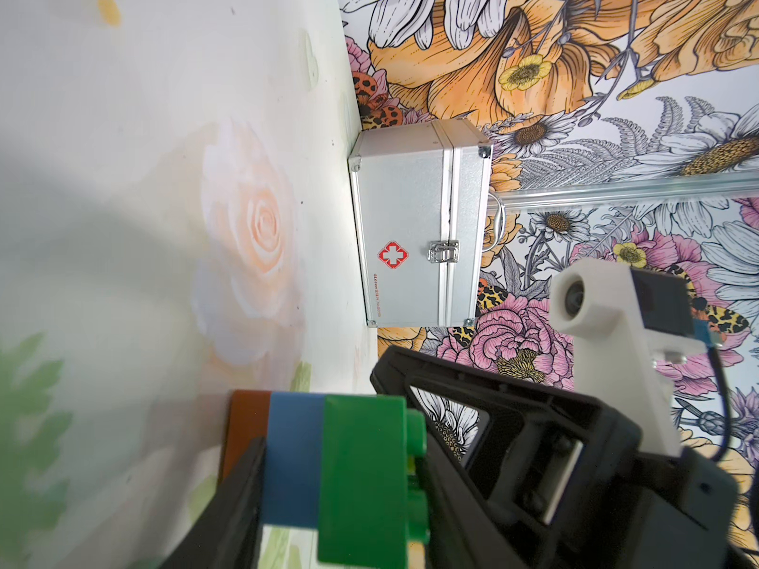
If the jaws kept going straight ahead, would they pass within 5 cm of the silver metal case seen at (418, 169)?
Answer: Nope.
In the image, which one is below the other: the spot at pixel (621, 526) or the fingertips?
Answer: The spot at pixel (621, 526).
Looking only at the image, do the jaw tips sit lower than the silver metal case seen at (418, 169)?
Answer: Yep.
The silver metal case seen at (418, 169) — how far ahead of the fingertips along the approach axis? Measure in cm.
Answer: 32.2 cm.
